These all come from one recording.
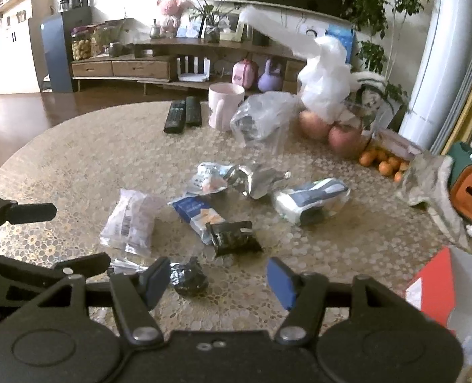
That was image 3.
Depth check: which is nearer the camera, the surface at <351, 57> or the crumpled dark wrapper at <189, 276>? crumpled dark wrapper at <189, 276>
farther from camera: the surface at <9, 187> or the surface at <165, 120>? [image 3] surface at <165, 120>
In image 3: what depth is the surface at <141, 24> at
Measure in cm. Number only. 176.2
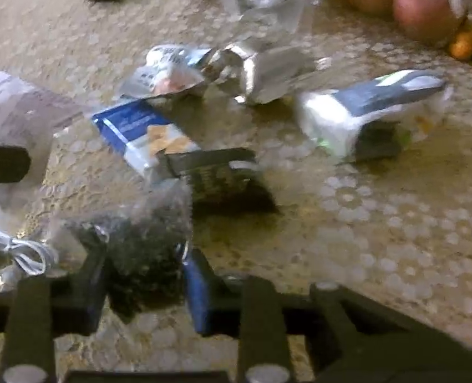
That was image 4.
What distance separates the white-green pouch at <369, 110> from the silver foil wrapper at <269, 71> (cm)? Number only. 8.5
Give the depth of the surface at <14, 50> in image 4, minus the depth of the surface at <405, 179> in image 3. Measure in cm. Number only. -10.8
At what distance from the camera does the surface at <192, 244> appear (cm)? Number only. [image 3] 33.4
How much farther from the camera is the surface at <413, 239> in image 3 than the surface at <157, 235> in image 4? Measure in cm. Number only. 23.7
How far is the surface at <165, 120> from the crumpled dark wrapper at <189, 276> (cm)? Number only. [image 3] 44.7
